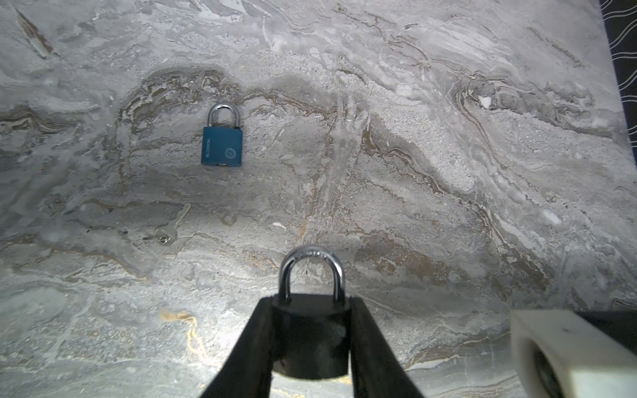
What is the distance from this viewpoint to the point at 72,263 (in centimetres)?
19.2

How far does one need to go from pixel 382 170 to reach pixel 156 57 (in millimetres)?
270

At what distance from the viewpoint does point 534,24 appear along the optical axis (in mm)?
364

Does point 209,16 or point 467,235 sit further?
point 467,235

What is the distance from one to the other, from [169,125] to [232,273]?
151 mm

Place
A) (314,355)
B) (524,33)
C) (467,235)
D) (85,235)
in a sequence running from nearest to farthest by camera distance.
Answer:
1. (314,355)
2. (85,235)
3. (467,235)
4. (524,33)

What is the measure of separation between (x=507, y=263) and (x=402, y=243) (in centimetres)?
15.2

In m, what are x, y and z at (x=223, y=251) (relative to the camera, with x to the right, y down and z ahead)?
(-0.088, 0.060, 0.219)

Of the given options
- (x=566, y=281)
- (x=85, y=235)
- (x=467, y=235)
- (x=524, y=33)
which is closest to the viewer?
(x=85, y=235)

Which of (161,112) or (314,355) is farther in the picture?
(161,112)

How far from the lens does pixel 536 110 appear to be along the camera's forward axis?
336 millimetres

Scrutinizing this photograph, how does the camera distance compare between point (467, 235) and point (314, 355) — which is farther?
point (467, 235)

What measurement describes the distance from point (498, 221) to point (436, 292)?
0.422 ft

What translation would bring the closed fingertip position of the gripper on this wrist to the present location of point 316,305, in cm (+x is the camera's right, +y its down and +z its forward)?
(0.2, -0.9, -1.1)

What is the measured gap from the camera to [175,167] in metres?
0.22

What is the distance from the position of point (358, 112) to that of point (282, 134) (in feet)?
0.32

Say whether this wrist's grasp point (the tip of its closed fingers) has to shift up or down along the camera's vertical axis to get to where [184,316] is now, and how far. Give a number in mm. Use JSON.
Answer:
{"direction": "down", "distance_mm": 61}

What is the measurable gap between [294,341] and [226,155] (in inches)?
7.06

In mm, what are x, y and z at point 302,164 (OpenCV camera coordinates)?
(-12, -23, 248)

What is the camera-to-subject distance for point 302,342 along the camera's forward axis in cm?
7.6

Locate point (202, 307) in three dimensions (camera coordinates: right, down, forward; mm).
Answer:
(-104, 106, 208)

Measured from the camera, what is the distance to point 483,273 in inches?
10.93

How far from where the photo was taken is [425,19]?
0.32m

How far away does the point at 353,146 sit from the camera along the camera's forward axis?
0.26m

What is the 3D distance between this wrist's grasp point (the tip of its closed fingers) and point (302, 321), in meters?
0.02

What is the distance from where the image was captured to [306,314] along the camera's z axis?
77mm

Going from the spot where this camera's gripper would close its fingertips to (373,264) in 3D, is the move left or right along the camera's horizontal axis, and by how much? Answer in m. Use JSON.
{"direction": "right", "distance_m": 0.068}
